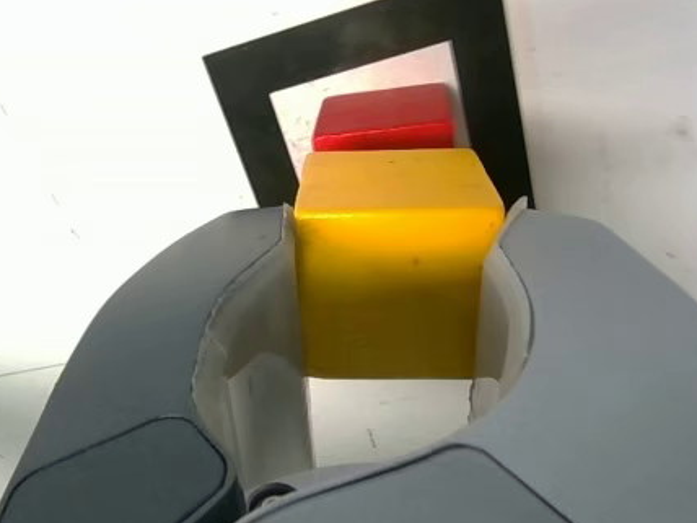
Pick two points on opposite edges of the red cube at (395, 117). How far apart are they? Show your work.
True size ≈ 3.8 cm
Edges: (318, 120), (452, 115)
Size in pixels = sqrt((452 - 318)^2 + (120 - 115)^2) = 134 px
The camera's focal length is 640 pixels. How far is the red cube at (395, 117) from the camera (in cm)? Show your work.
Depth = focal length * true size / size in pixels = 640 * 3.8 / 134 = 18.1 cm
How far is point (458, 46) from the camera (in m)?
0.202
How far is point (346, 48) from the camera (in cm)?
20.7
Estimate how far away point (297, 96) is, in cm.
21.7
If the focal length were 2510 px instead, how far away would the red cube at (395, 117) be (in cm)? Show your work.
Depth = focal length * true size / size in pixels = 2510 * 3.8 / 134 = 71.2 cm
